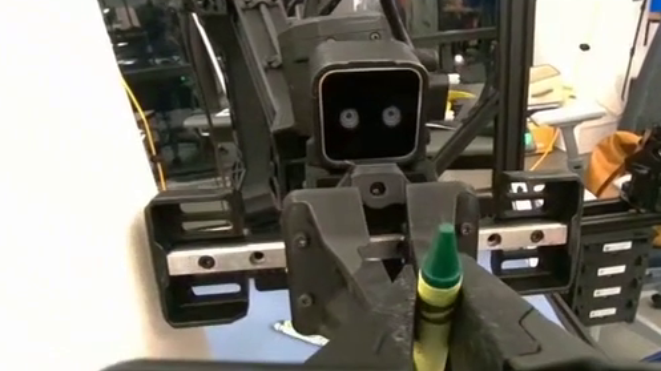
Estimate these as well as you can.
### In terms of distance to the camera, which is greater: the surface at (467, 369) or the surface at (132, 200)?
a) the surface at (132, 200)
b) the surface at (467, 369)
a)

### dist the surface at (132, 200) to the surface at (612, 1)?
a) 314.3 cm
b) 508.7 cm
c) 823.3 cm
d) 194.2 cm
a)

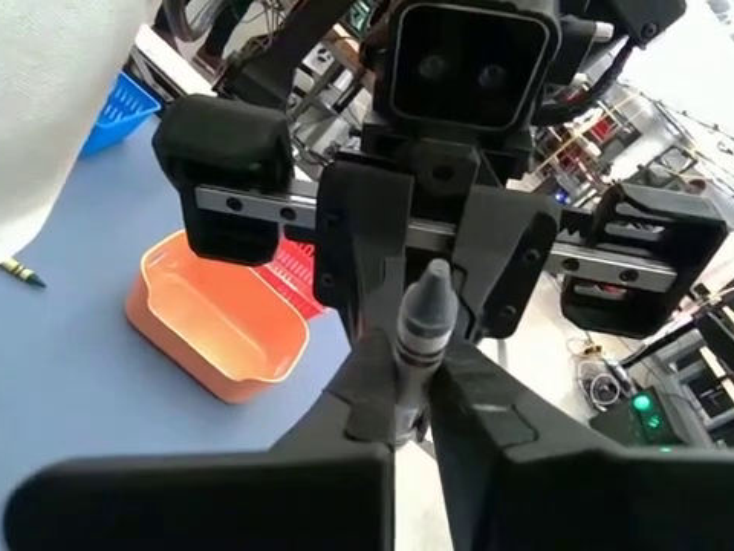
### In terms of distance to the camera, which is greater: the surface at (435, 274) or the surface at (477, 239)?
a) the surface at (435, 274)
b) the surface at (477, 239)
b)

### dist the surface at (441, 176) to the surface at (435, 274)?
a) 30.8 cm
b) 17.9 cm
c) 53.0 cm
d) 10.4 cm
d)

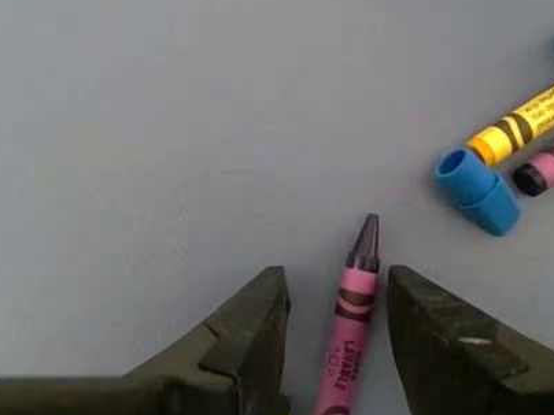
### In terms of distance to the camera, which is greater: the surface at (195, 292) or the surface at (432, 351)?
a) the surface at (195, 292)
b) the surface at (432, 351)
a)

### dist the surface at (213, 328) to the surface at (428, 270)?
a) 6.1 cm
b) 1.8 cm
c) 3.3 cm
a)

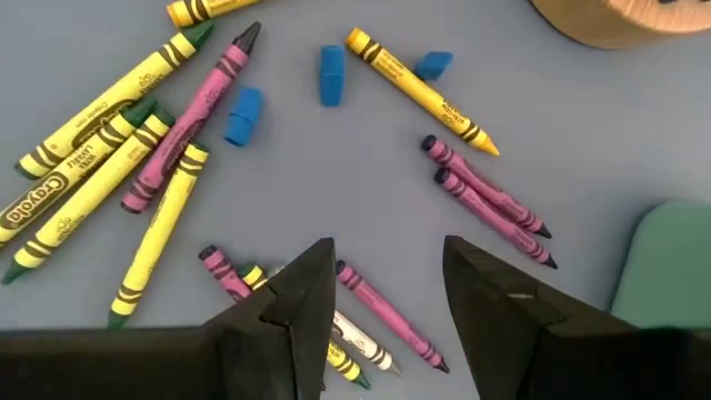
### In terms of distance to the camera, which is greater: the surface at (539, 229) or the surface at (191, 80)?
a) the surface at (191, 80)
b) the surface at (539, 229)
b)

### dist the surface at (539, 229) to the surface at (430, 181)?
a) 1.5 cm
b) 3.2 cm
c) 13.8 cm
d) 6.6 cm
d)

